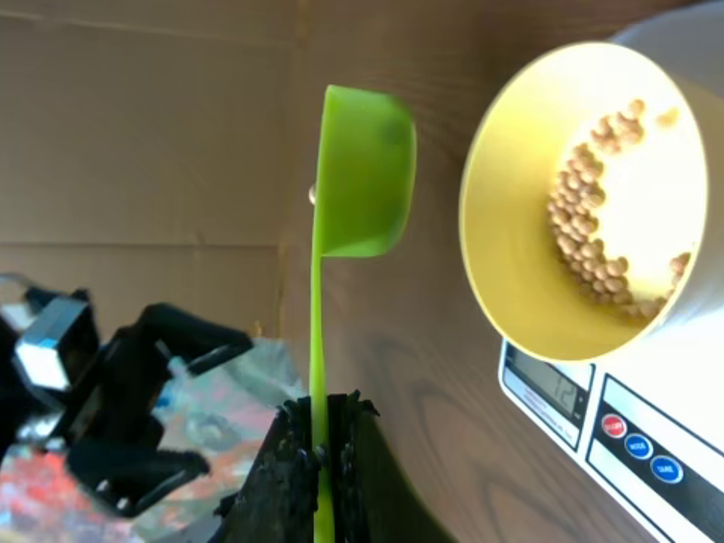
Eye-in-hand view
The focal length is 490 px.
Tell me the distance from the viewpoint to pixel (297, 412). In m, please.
The depth is 0.082 m.

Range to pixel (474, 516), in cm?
38.9 cm.

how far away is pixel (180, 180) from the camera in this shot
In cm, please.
Approximately 89.2 cm.

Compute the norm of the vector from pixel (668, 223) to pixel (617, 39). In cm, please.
It comes to 8.4 cm.

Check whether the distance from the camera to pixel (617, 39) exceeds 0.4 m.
no

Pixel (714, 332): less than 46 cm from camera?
yes

